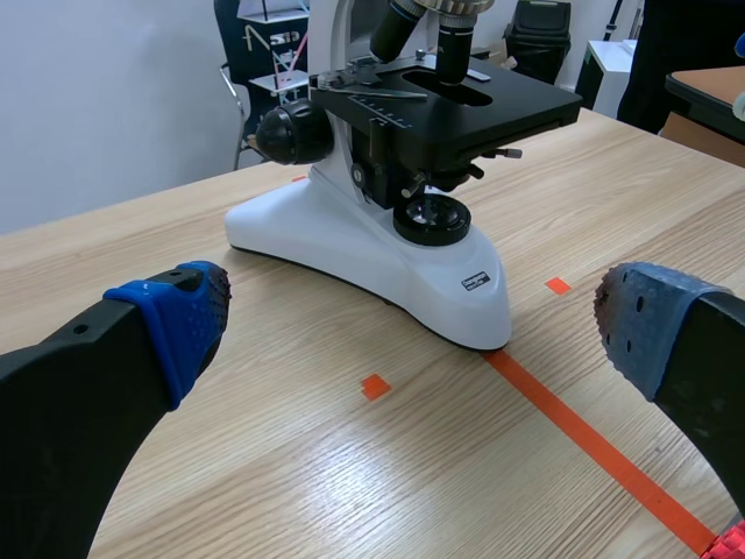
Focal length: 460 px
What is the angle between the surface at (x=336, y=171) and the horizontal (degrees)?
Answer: 89
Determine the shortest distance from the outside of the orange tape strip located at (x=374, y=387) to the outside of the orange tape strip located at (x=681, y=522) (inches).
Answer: 3
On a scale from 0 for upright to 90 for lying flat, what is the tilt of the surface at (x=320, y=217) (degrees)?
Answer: 63
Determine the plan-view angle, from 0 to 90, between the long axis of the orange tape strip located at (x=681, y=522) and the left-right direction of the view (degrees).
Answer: 56
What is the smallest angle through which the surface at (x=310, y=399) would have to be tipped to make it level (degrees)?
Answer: 0
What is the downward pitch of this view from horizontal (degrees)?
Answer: 41
